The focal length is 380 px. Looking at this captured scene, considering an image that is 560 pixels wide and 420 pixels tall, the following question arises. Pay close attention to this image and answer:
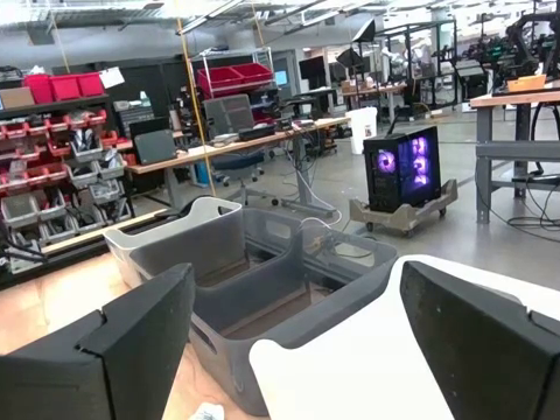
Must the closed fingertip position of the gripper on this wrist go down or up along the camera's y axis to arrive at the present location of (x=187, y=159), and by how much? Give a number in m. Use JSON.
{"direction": "up", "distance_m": 0.299}

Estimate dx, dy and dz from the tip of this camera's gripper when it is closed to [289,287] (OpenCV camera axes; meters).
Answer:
(0.008, 0.080, 0.376)

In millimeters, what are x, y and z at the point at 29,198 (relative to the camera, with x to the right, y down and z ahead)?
(-1275, -57, 1840)

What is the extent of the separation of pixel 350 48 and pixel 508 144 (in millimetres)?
2795

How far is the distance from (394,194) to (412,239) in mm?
287

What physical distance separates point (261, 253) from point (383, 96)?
439.9 cm

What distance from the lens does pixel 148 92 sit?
3888 millimetres

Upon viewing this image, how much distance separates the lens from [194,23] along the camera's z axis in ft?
13.71

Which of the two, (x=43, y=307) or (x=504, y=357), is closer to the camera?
(x=504, y=357)

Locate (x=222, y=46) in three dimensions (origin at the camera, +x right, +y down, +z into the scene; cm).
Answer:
(-67.9, -191.3, 437.4)

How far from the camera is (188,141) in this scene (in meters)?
2.60

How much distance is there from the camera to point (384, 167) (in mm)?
2268

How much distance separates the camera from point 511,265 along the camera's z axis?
5.973 feet

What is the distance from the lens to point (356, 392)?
0.773 feet

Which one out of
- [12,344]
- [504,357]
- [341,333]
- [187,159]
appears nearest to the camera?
[504,357]

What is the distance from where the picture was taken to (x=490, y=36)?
4.27m

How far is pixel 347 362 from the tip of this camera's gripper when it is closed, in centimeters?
16.6

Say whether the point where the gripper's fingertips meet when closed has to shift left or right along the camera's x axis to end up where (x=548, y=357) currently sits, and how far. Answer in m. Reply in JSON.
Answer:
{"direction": "right", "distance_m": 0.037}

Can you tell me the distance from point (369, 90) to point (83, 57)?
3.19 m

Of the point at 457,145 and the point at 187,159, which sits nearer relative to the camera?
the point at 187,159

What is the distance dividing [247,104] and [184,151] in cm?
93.9

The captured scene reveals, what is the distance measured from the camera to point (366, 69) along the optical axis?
14.756 ft

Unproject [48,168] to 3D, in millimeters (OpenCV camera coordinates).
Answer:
(-1182, -211, 1852)

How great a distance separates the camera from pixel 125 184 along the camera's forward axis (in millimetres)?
2019

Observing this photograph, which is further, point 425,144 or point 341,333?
point 425,144

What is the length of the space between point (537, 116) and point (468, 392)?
272.3 cm

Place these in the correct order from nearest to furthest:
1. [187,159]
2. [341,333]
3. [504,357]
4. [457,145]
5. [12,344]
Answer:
[504,357], [341,333], [12,344], [187,159], [457,145]
